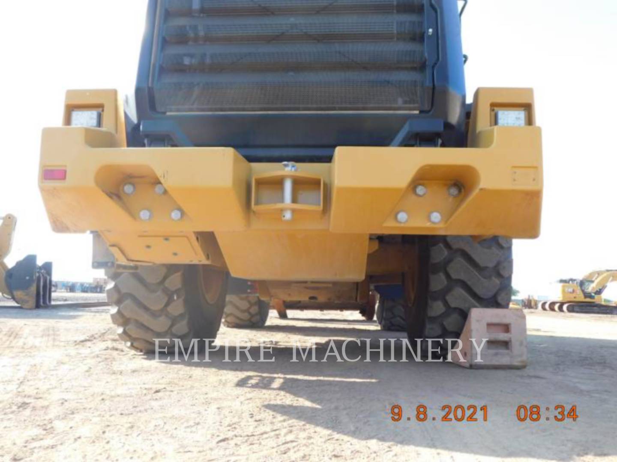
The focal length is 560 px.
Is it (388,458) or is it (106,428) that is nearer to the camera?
(388,458)

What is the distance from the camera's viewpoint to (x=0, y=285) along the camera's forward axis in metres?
17.0

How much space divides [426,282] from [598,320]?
17604 millimetres

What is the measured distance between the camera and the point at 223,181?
2.80 meters

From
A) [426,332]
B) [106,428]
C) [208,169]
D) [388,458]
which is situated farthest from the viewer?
[426,332]

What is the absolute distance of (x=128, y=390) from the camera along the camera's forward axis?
10.3 feet

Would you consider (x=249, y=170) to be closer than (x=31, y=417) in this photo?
No

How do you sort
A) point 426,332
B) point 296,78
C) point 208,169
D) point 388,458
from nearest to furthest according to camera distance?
point 388,458, point 208,169, point 296,78, point 426,332

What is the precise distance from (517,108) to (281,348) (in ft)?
11.8

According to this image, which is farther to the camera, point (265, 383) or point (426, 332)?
point (426, 332)

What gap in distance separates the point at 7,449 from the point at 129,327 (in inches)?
98.1

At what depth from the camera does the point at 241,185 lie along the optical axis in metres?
2.95

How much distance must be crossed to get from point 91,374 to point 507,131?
2958mm

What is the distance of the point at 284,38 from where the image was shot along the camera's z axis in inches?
133

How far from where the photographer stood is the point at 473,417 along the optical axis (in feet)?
8.69

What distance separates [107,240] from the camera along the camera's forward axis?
356 centimetres

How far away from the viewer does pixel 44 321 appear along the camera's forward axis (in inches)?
386

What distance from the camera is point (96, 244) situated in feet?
13.3

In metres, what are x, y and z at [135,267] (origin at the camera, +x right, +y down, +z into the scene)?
(-1.35, 0.28, 4.31)

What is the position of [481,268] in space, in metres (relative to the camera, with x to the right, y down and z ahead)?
(1.33, 0.28, 4.27)

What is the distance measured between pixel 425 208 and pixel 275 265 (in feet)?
4.10

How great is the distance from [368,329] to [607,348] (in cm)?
410

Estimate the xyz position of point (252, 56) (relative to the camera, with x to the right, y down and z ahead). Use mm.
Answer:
(-342, -1063, 3375)
